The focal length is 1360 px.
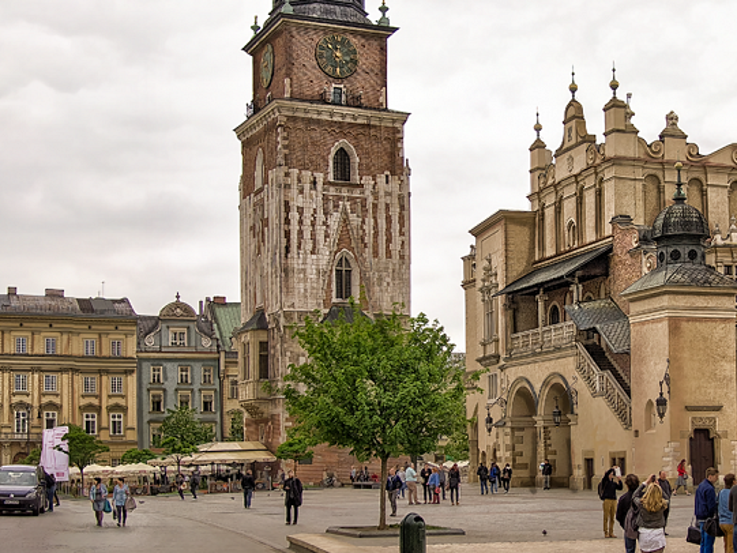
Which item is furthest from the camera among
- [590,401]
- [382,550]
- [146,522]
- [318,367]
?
[590,401]

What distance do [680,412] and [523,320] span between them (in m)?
16.0

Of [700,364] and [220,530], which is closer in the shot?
[220,530]

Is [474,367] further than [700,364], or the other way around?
[474,367]

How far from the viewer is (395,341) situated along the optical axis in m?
30.7

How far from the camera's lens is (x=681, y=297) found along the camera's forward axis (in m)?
45.3

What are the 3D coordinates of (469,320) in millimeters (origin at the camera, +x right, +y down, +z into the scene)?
(4757, 2087, 64026)

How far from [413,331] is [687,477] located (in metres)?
16.1

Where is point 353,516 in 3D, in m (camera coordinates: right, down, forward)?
(-0.43, 6.97, 39.32)

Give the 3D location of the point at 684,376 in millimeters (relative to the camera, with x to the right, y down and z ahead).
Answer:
(10500, 3321, 44821)

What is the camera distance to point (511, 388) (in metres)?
56.9

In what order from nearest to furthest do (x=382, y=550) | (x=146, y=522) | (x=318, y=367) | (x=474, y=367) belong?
(x=382, y=550)
(x=318, y=367)
(x=146, y=522)
(x=474, y=367)

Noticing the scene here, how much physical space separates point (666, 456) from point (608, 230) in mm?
12911

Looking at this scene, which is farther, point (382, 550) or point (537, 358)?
point (537, 358)

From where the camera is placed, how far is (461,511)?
39311 millimetres

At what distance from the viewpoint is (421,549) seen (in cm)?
2071

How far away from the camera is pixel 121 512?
3775cm

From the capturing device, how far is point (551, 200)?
60.5 metres

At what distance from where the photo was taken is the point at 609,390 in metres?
47.9

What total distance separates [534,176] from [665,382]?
784 inches

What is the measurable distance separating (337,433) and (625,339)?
2207 cm

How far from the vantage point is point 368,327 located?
31.1 meters

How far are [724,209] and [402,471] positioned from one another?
18635mm
